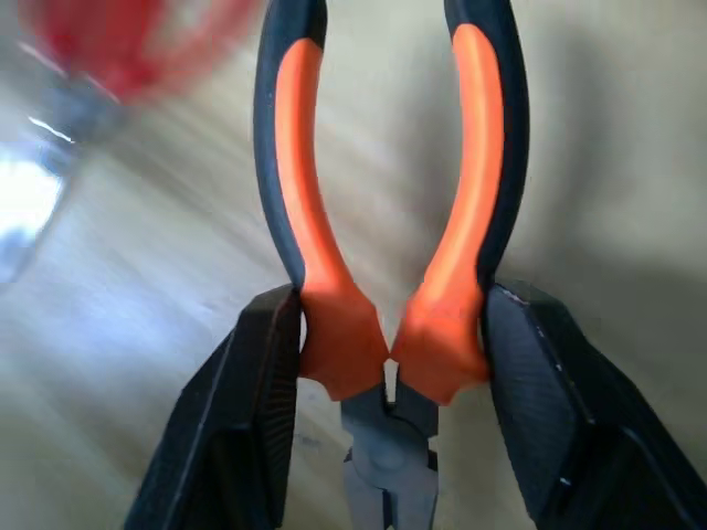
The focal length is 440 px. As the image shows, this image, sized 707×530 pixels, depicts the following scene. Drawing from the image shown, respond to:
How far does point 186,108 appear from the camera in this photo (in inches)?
5.78

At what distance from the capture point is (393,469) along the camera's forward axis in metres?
0.09

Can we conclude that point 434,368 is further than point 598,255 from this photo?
No

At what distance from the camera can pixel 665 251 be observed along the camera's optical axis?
0.12 meters

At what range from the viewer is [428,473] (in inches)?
3.59

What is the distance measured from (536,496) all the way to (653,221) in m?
0.09

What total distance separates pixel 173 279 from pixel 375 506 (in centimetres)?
9.3

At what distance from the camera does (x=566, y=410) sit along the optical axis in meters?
0.06

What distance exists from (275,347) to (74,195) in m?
0.12

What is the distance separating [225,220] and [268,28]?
72 millimetres

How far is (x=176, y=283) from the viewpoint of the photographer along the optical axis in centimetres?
14.3

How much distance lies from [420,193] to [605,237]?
53 millimetres

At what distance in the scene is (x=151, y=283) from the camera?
145 mm

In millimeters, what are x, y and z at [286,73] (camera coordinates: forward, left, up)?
(81, 11, 35)

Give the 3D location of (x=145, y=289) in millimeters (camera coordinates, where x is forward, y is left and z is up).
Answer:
(145, 68, -9)

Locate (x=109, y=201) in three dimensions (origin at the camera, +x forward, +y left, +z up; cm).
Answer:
(14.9, 8.2, 2.1)

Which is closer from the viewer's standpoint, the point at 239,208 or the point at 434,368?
the point at 434,368

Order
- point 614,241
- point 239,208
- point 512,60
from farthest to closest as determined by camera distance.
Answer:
point 239,208
point 614,241
point 512,60

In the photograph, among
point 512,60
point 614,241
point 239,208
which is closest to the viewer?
point 512,60

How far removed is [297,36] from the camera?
8.0cm

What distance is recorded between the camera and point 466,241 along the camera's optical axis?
0.264 feet

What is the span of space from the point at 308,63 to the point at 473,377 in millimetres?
67

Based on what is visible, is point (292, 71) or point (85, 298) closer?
point (292, 71)
